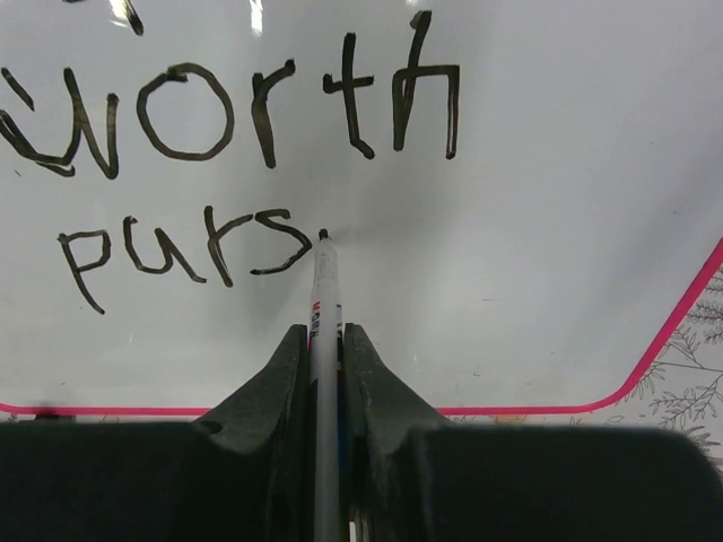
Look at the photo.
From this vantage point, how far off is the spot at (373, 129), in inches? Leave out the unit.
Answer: 6
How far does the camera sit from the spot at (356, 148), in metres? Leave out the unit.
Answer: 0.17
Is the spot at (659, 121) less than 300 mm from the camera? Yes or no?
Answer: Yes.
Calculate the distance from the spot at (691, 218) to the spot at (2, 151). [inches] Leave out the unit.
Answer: 10
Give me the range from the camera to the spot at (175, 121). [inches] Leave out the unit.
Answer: 6
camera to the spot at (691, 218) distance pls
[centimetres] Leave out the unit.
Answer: 19
